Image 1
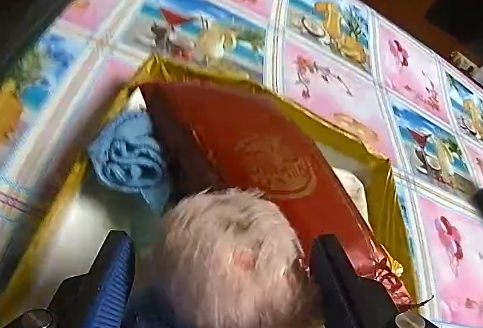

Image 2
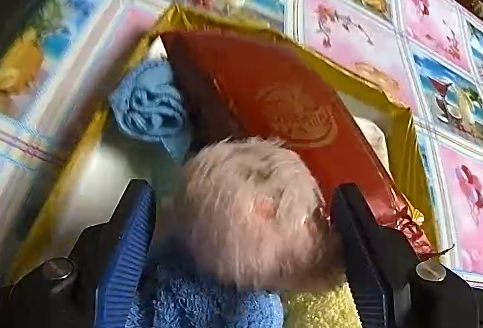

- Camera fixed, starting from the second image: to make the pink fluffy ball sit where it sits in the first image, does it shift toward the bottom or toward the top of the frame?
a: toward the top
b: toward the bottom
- b
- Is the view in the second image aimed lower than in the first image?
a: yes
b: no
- a
